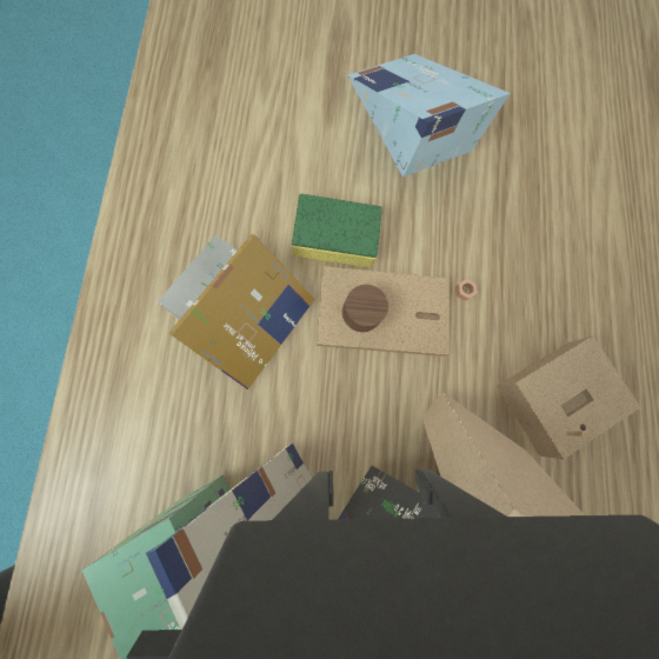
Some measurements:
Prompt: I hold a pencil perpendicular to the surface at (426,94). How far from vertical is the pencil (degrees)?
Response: ~30 degrees.

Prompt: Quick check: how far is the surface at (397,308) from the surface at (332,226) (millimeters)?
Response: ~107 mm.

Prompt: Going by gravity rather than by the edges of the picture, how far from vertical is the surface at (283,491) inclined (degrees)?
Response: ~21 degrees.

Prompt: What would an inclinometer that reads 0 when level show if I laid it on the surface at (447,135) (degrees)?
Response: ~90 degrees.

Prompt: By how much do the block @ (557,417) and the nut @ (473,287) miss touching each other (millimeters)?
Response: ~93 mm.

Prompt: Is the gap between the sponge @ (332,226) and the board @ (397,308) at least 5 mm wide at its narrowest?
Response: Yes.

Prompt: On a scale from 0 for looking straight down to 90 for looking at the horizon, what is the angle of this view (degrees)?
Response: ~14 degrees.

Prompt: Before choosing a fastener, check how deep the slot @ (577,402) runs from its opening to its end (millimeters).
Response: ~8 mm.

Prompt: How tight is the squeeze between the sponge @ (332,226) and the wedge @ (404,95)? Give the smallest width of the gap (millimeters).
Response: ~67 mm.

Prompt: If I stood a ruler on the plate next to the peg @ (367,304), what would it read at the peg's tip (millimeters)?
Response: ~28 mm.

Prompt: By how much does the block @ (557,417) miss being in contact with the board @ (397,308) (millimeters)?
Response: ~61 mm.

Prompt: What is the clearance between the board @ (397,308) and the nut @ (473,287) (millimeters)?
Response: ~11 mm.

